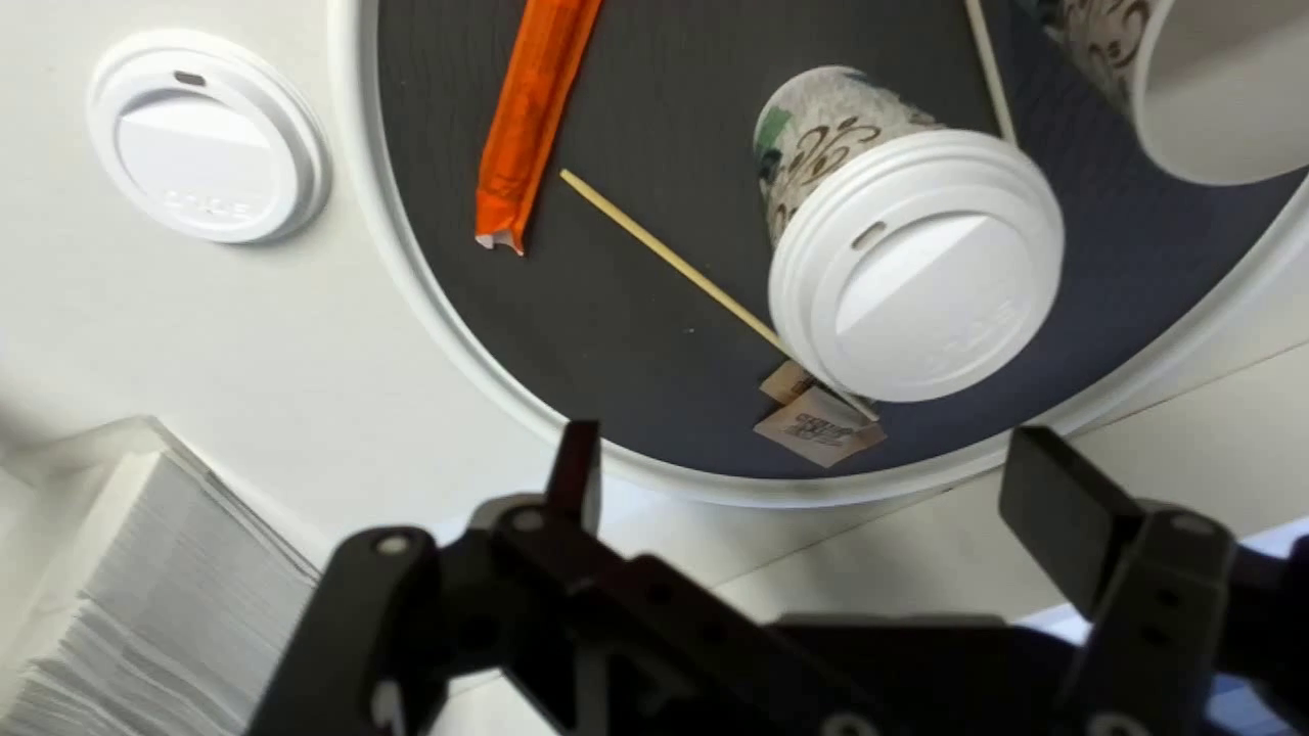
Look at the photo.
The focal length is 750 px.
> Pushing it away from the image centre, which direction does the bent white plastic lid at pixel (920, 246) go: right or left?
right
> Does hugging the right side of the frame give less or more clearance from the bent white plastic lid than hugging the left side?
less
